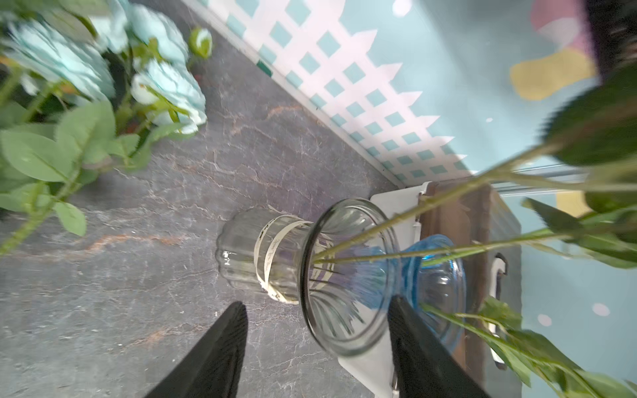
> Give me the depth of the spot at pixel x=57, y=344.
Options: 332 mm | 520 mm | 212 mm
212 mm
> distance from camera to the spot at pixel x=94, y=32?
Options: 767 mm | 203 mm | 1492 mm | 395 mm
203 mm
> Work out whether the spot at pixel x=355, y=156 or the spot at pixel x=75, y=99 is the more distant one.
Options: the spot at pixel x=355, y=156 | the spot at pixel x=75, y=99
the spot at pixel x=355, y=156
